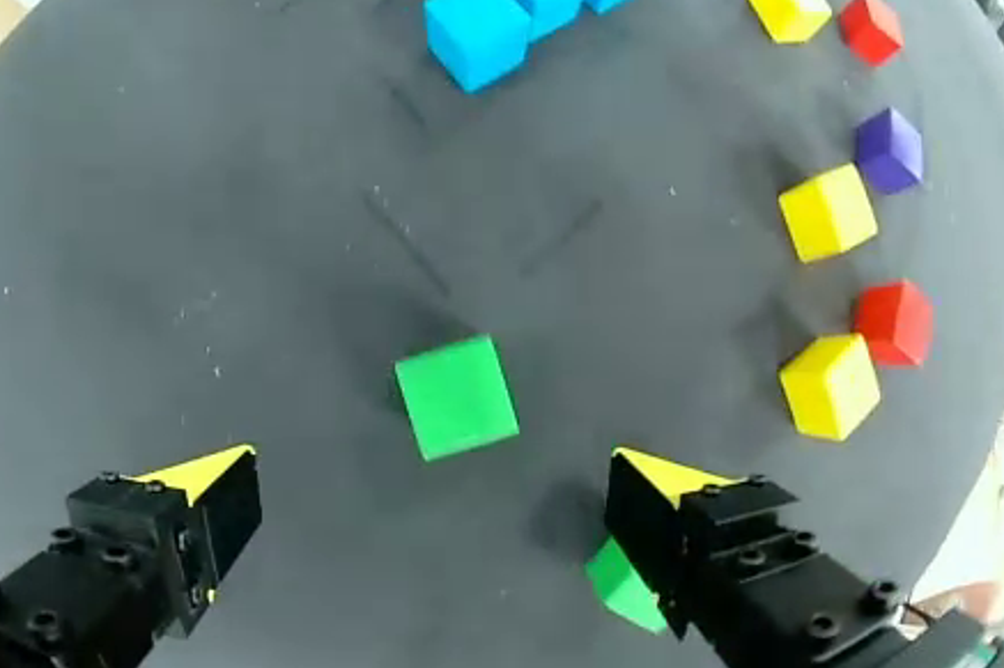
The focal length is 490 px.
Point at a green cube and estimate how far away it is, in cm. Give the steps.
Location: (458, 395)
Opposite edges: (410, 413), (504, 383)
Size in the image = sqrt((504 - 410)**2 + (413 - 383)**2) = 99 px
Physical size ~ 2.9 cm
Depth = focal length * physical size / size in the image = 490 * 2.9 / 99 = 14.4 cm
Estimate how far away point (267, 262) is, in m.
0.178
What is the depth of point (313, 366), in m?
0.172
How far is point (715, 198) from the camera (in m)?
0.174
